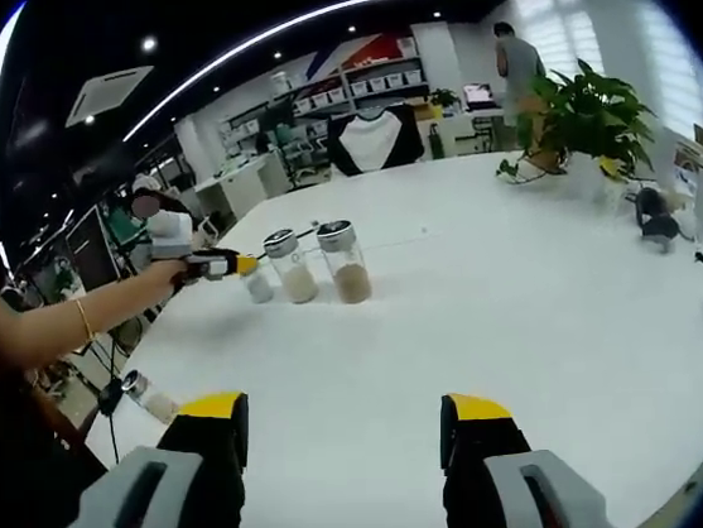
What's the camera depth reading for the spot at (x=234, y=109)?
I'd estimate 177.6 inches.
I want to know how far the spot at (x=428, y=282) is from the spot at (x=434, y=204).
Around 12.3 inches.
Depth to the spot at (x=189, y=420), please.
Depth: 2.8 inches.
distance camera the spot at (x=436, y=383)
I'd estimate 10.5 inches.
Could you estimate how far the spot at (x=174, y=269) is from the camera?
Approximately 13.4 inches.
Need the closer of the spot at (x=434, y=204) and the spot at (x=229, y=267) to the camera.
It's the spot at (x=229, y=267).
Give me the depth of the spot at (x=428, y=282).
Somewhere near 16.3 inches.
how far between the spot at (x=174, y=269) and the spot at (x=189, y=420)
Straight line: 13.5 inches.
